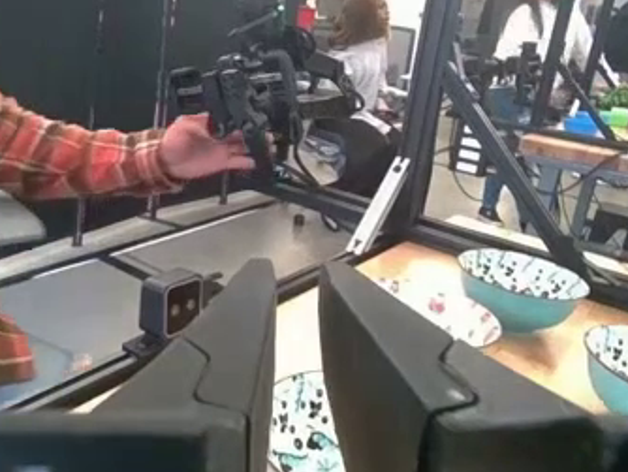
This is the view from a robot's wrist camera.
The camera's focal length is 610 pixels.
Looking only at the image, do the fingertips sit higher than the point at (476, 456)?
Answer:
Yes.
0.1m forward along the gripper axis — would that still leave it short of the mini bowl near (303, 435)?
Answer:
yes
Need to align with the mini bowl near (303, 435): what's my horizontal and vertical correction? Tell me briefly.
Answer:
Needs 0.030m to the right and 0.217m down to point at the mini bowl near (303, 435).
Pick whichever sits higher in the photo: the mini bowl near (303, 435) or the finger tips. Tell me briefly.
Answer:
In the photo, the finger tips appear higher than the mini bowl near (303, 435).
